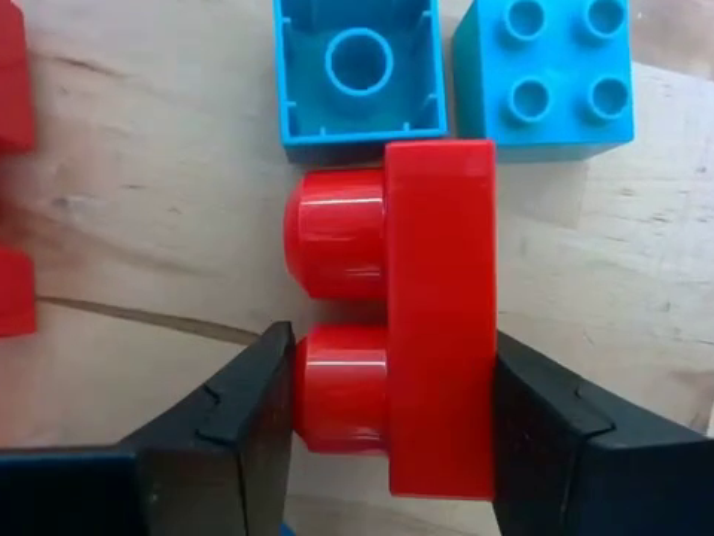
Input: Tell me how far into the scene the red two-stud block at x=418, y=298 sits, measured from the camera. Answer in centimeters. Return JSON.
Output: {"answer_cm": 8.5}
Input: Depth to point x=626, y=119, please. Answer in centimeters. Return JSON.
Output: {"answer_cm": 9.9}
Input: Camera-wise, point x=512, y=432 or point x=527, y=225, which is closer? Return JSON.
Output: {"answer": "point x=512, y=432"}
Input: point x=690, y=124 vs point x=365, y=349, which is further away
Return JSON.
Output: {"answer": "point x=690, y=124"}
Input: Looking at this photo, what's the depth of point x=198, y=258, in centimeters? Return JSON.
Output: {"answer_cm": 11.3}
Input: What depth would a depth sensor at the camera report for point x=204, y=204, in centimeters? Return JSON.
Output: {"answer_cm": 11.3}
